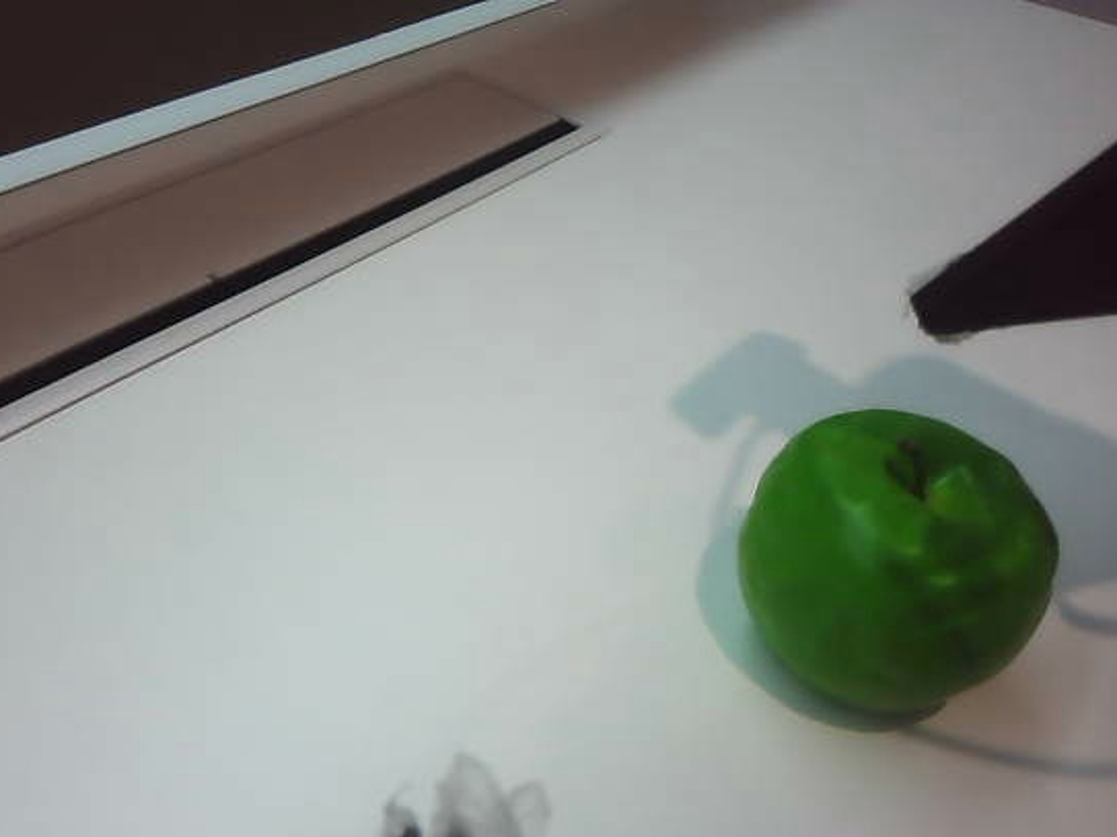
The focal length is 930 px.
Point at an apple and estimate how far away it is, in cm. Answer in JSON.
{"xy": [902, 550], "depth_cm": 22.6}
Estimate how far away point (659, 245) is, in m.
0.454
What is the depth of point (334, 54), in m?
0.539
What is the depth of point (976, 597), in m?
0.225
